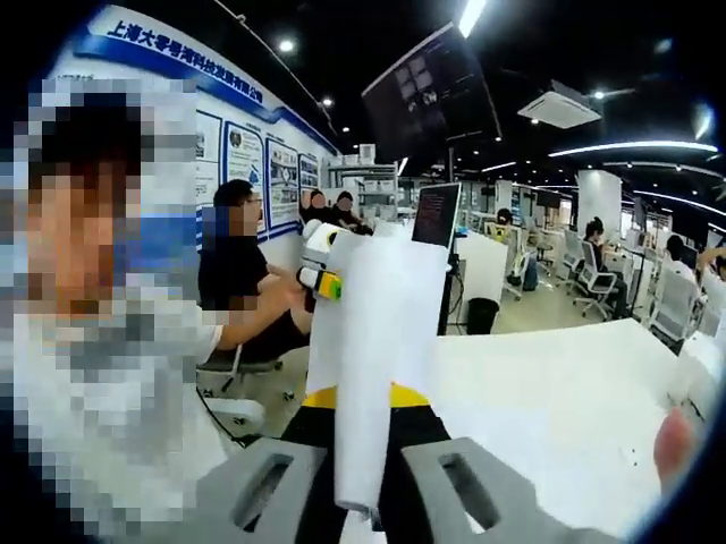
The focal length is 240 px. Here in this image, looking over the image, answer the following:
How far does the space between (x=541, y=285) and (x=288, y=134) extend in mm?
4332

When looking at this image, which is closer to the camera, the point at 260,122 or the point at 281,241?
the point at 260,122

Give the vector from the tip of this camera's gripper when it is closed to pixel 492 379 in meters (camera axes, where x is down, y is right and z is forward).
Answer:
(0.157, 0.252, 0.277)

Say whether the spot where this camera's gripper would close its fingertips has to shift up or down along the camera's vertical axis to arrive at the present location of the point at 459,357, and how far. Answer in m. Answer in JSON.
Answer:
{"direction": "down", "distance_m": 0.132}

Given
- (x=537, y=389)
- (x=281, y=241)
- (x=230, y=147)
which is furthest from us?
(x=281, y=241)

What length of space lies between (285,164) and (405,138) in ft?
8.465

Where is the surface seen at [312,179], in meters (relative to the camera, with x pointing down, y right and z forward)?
(-1.689, -0.914, 3.897)

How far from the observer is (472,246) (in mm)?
1848

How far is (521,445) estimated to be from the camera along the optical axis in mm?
238

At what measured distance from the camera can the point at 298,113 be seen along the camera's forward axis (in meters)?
2.898

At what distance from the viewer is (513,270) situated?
7.306ft

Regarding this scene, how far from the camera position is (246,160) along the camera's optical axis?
1929mm

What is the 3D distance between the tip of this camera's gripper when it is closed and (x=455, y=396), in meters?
0.340

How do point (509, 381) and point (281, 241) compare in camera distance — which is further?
point (281, 241)

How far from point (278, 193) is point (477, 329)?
266.7 cm

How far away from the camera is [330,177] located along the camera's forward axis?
4.877 m

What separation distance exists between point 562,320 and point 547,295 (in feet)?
2.568

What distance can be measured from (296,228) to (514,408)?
11.156 feet

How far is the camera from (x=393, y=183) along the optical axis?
4.508 m

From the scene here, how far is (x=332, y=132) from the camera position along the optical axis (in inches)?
169.64

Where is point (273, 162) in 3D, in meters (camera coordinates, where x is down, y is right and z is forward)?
(-1.355, -1.086, 2.489)

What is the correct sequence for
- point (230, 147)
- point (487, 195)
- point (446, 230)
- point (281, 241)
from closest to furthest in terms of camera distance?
point (446, 230)
point (230, 147)
point (281, 241)
point (487, 195)

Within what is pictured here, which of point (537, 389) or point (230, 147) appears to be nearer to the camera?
point (537, 389)

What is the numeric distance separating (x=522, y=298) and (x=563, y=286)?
121.6 centimetres

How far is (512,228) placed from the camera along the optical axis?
2.054m

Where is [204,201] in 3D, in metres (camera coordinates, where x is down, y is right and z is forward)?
(-0.558, -1.197, 1.435)

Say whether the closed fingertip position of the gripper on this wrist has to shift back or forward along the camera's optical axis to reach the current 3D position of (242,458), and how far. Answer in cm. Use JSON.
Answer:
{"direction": "back", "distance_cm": 8.0}
